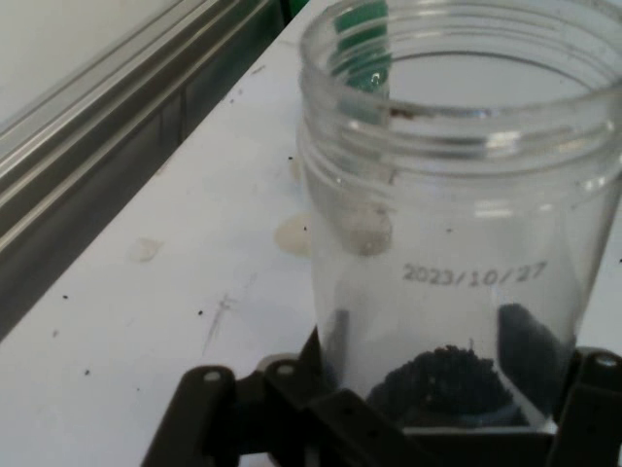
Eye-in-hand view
Input: How far into the scene is the point at 231,216, counting from the camera?
Output: 0.352 meters
Input: What depth would a depth sensor at the camera report for the point at 86,440?
Output: 0.252 meters
Input: Between the point at 65,53 and the point at 86,440, how far is it?
Output: 0.457 meters
